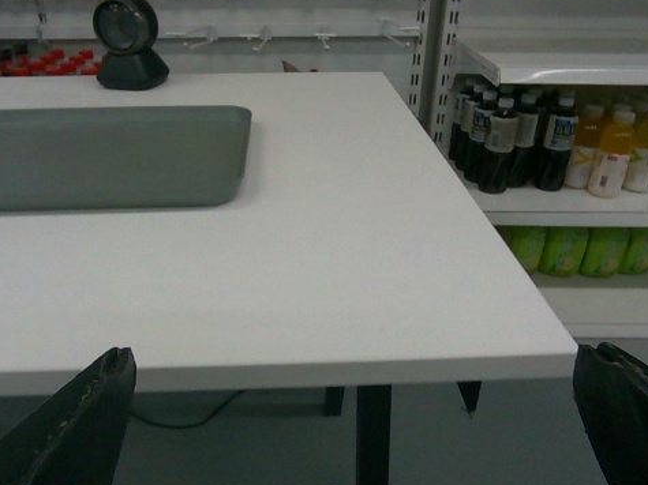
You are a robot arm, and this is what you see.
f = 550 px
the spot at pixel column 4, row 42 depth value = 49 inches
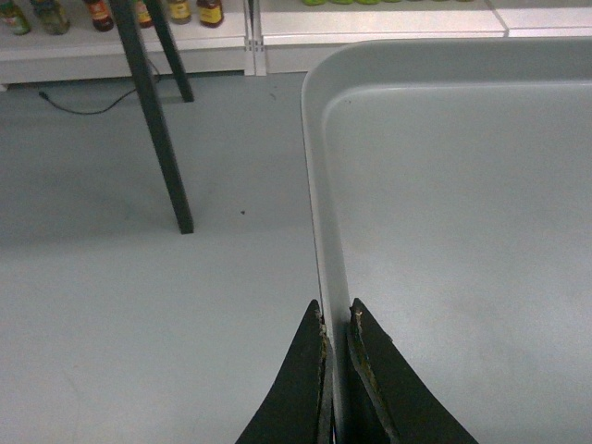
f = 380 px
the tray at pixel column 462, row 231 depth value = 5 inches
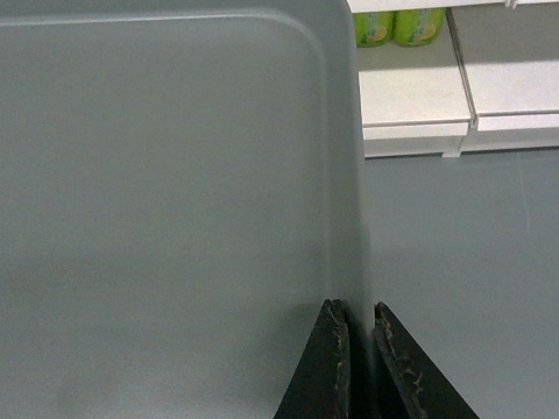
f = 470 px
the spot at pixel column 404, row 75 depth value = 37 inches
